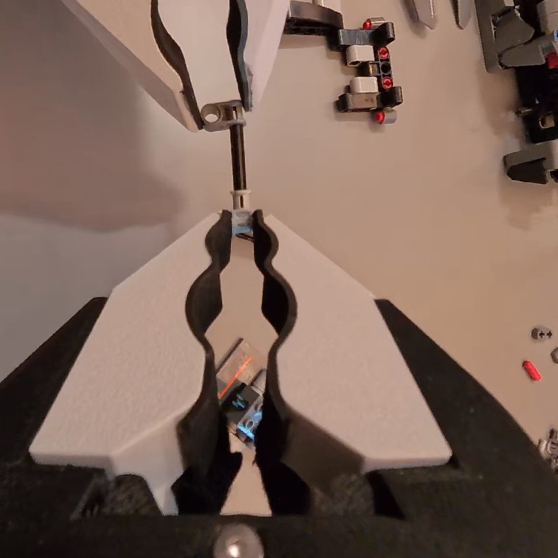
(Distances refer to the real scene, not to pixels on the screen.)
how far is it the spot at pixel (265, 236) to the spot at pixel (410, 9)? 203 mm
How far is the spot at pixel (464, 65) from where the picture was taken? 263 mm
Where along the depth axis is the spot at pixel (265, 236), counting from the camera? 121 mm
